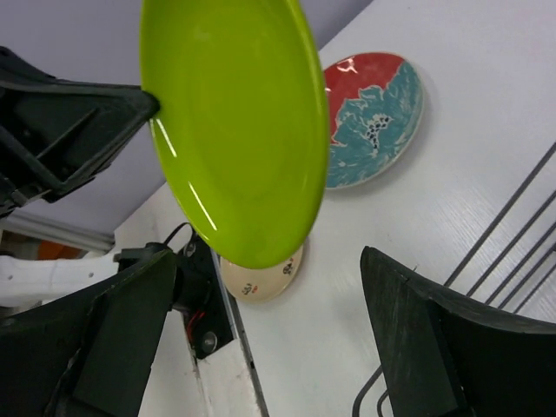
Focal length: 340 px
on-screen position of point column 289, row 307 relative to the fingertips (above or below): Below.
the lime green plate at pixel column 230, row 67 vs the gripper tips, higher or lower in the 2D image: Higher.
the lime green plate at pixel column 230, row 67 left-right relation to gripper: Left.
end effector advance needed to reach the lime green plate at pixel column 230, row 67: 78 mm.
